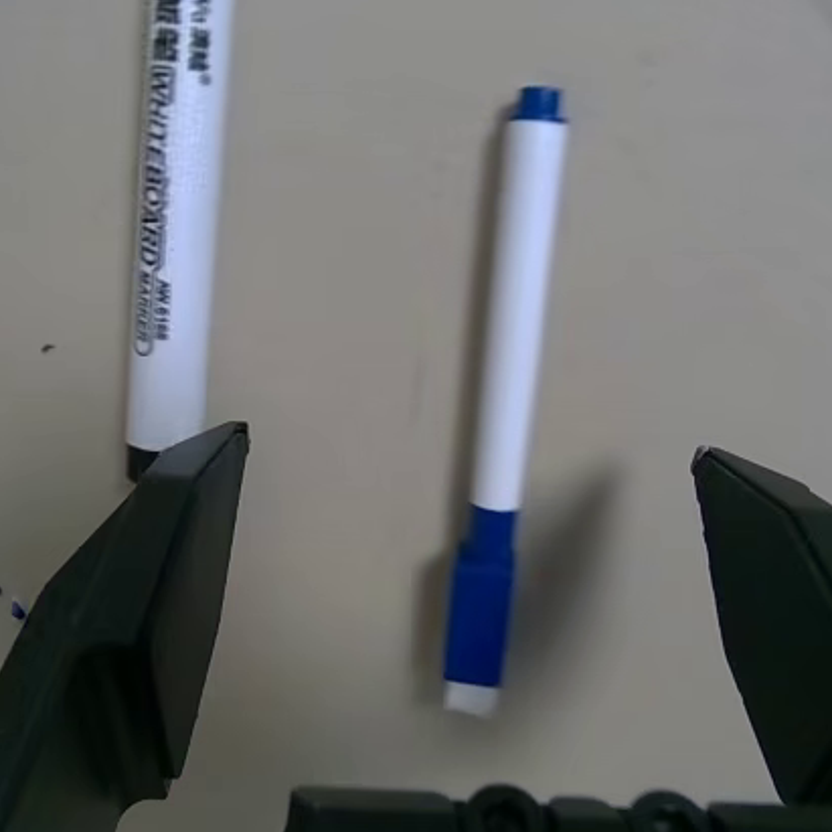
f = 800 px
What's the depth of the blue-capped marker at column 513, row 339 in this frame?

About 0.14 metres.

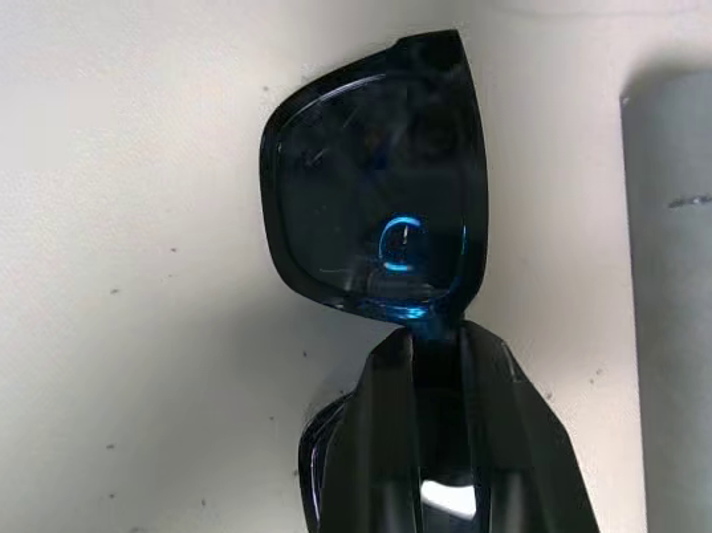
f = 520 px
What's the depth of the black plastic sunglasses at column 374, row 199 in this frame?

About 0.12 metres.

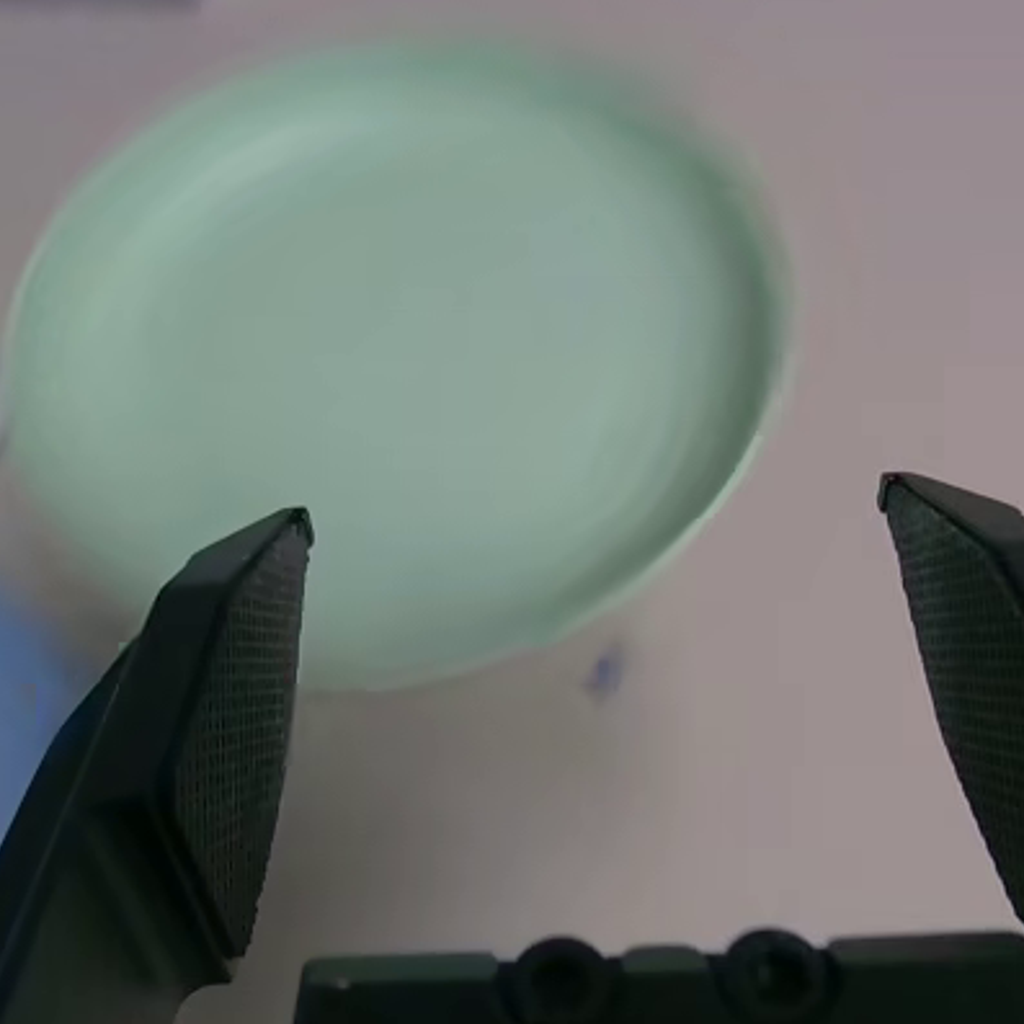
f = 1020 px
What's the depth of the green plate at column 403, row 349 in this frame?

About 0.26 metres.

